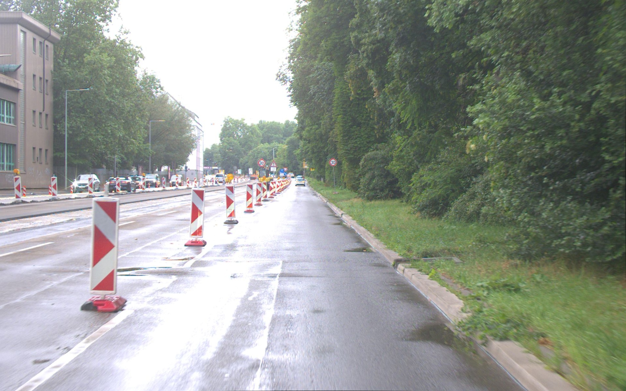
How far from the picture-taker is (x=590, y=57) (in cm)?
1514

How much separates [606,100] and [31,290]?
8.34 m

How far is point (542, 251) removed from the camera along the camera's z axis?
638 inches

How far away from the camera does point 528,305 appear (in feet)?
37.4

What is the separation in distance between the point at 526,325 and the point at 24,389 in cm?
472

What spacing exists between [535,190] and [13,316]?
8.60m

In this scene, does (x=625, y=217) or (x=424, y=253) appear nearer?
(x=625, y=217)

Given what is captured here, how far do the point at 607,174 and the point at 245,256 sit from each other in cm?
791

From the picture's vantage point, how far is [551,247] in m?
15.9

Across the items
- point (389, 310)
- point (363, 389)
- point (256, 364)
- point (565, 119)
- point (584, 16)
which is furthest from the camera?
point (584, 16)

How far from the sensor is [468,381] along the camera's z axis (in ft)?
28.1

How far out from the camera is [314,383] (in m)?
8.52

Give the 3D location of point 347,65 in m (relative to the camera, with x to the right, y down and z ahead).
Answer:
(2.05, -7.04, 63.08)

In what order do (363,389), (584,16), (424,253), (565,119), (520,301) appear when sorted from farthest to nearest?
(424,253) > (584,16) > (565,119) > (520,301) > (363,389)

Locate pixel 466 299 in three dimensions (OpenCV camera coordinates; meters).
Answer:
(1.81, 1.25, 13.05)

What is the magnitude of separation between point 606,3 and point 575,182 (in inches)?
127

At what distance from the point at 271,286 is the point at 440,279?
2.35 meters

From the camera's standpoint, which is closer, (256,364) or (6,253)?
(256,364)

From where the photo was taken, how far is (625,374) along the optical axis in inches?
293

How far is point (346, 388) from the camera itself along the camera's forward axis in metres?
8.28

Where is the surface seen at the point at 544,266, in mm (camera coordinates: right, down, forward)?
(3334, 1059, 15980)

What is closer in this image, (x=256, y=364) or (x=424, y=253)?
(x=256, y=364)

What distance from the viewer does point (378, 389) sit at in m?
8.26
